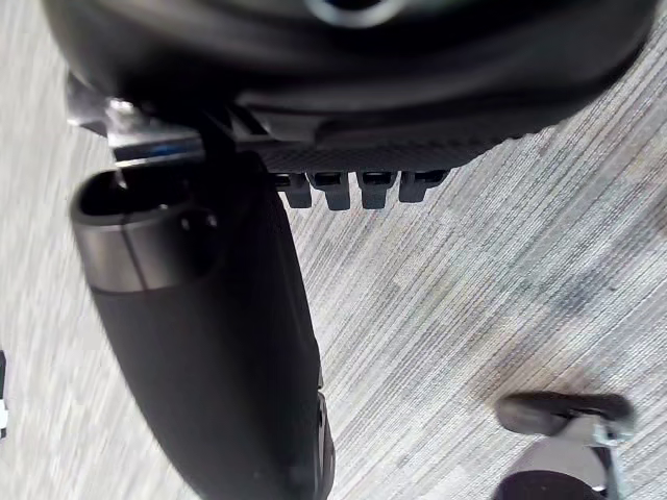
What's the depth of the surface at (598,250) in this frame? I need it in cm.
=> 45.0 cm
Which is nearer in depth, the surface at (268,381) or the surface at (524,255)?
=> The surface at (268,381)
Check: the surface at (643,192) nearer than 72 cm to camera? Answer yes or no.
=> Yes
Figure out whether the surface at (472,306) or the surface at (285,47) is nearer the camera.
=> The surface at (285,47)
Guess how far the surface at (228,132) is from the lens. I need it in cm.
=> 4.6 cm
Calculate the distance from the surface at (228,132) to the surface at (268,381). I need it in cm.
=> 4.0 cm
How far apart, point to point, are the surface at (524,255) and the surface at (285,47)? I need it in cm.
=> 54.8 cm
